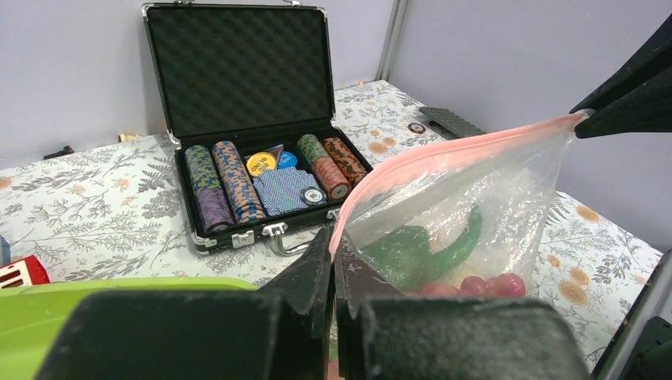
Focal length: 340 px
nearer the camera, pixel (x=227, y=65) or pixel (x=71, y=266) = Pixel (x=71, y=266)
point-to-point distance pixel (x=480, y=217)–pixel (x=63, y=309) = 365 mm
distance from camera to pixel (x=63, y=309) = 308 mm
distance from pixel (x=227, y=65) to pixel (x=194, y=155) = 164 mm
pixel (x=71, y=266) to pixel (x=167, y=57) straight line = 324 mm
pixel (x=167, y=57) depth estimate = 520 mm
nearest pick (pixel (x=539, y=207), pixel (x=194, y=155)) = Pixel (x=539, y=207)
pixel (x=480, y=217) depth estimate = 205 mm
